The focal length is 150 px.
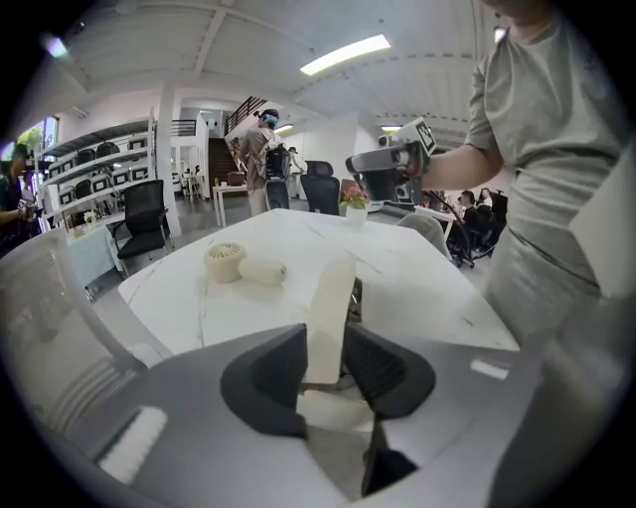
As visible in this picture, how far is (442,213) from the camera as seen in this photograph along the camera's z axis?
1837 mm

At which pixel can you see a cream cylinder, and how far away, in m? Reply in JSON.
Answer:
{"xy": [264, 270], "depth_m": 0.205}

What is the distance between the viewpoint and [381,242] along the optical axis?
1.482 ft

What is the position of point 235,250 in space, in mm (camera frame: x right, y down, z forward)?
(-139, -1, 222)

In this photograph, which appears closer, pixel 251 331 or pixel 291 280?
pixel 251 331

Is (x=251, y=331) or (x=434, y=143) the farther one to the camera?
(x=434, y=143)

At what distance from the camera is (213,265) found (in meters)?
0.195

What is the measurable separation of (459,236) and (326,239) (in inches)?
139.43

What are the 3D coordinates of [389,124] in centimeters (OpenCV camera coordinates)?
(188.0, -352.3, 316.6)

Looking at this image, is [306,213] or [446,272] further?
[306,213]

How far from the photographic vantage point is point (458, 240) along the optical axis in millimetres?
2480

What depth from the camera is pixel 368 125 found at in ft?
10.364

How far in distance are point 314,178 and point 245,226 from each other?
1204 mm

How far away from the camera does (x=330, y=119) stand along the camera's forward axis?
10.679ft

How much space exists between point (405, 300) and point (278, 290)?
0.206 m

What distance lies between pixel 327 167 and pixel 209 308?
57.36 inches

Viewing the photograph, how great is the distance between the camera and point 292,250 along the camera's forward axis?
0.347 meters

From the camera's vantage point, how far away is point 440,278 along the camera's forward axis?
28.7 cm
